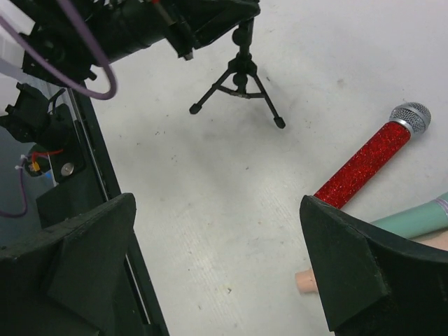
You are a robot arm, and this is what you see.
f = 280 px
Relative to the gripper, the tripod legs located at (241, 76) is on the right.
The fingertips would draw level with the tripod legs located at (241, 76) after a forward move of 301 millimeters.
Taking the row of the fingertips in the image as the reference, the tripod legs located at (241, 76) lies above it.
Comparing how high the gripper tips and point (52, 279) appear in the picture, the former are higher.
